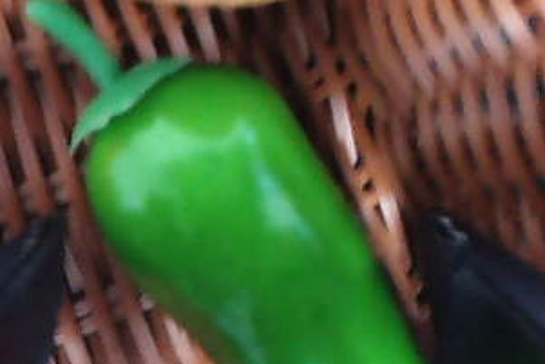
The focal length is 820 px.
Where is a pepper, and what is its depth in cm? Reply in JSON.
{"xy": [259, 279], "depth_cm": 11.4}
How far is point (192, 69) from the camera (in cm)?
12.1
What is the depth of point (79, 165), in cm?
13.6
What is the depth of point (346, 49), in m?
0.147
